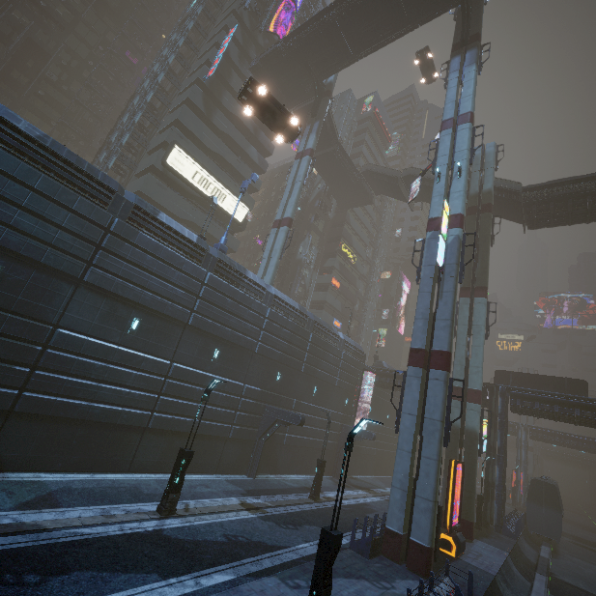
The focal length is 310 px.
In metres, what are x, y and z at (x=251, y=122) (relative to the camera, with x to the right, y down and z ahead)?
(-5.81, -21.99, 38.43)

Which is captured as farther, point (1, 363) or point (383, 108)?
point (383, 108)

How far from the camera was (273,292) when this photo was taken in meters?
25.5

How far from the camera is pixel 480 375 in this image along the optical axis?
976 inches

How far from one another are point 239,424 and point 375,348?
51918 mm

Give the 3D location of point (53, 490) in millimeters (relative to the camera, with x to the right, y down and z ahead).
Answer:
(-9671, 7597, 12271)

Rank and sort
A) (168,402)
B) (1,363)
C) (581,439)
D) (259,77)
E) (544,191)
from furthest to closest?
(581,439)
(259,77)
(544,191)
(168,402)
(1,363)

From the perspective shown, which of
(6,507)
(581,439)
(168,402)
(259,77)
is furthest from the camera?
(581,439)

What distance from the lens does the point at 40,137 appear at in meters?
13.9

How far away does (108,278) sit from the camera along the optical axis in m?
15.4

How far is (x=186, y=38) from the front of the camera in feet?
119

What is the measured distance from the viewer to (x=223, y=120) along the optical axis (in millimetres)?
35128

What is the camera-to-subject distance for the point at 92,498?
1244 centimetres

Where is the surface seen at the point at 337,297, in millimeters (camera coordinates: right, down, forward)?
(6435, -183, 50388)

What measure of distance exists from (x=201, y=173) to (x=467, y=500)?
3650cm

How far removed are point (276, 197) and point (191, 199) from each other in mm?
25015

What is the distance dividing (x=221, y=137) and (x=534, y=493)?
50568mm

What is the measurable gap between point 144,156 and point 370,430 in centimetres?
3996

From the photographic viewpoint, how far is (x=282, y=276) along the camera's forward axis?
43972mm

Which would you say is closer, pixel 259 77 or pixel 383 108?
pixel 259 77

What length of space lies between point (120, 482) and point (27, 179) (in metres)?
14.3

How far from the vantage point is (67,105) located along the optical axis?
46.5 metres

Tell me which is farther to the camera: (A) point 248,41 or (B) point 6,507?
(A) point 248,41
